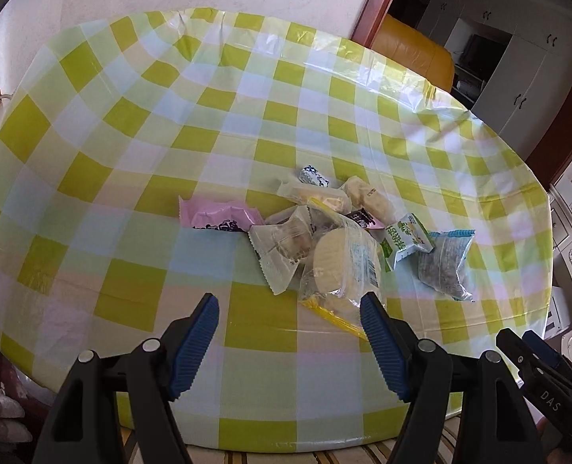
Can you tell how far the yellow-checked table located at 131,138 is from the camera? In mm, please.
Around 257 mm.
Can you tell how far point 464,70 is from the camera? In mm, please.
Around 1750 mm.
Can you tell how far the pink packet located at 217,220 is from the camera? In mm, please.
Around 204 mm.
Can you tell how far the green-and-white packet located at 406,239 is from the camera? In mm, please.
Around 241 mm.
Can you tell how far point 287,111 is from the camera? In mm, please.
Around 384 mm.
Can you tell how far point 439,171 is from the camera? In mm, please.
Around 408 mm.
